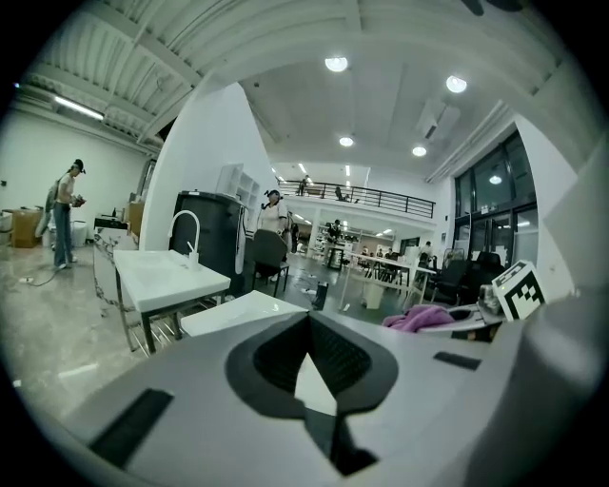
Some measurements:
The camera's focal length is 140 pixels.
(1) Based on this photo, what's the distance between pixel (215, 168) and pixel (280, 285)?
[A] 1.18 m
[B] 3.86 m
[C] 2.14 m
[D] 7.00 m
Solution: C
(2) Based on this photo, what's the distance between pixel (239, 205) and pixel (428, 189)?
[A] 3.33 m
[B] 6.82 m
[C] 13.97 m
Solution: B
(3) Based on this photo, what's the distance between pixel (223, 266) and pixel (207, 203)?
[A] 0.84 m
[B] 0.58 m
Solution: B
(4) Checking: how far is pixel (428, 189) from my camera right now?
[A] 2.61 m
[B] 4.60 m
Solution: B
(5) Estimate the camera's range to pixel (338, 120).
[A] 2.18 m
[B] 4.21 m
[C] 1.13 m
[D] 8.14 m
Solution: B
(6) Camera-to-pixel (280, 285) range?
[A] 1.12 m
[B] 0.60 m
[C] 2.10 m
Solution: C
